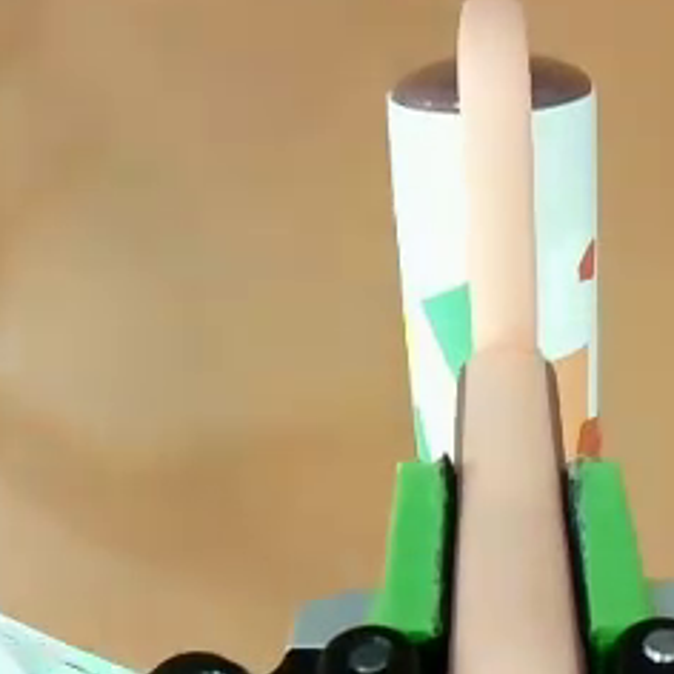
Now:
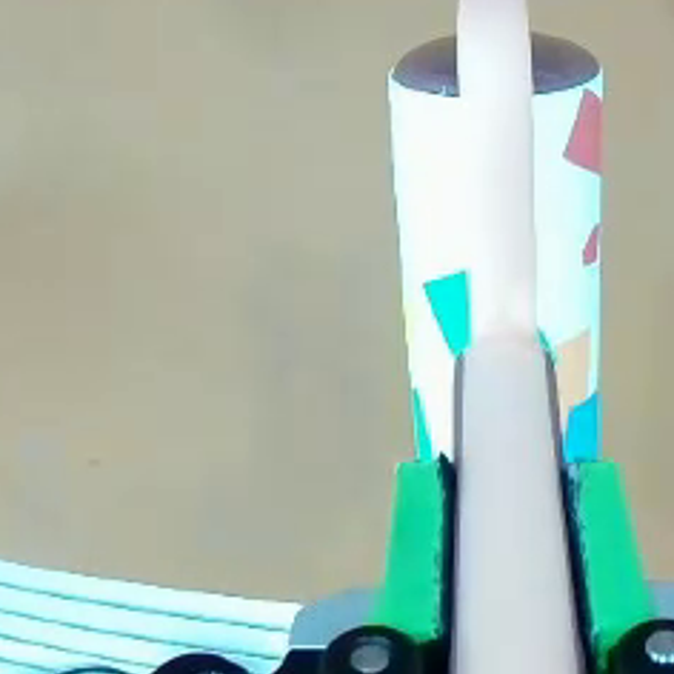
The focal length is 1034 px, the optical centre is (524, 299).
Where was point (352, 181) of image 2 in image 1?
[615, 461]
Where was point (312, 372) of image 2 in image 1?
hidden
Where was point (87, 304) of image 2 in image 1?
[366, 525]
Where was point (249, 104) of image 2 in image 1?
hidden
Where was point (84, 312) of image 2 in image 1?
[363, 532]
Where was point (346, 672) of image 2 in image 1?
on the gripper
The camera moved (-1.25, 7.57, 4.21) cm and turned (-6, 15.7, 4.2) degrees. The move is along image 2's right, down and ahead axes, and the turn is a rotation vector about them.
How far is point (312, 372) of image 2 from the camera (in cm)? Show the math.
Same point in image 1: hidden, so can't triangulate
Estimated depth ≈ 46.4 cm
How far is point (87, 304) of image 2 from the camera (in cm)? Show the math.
Same point in image 1: (366, 525)
Lens distortion: too large to triangulate
Estimated depth ≈ 46.8 cm
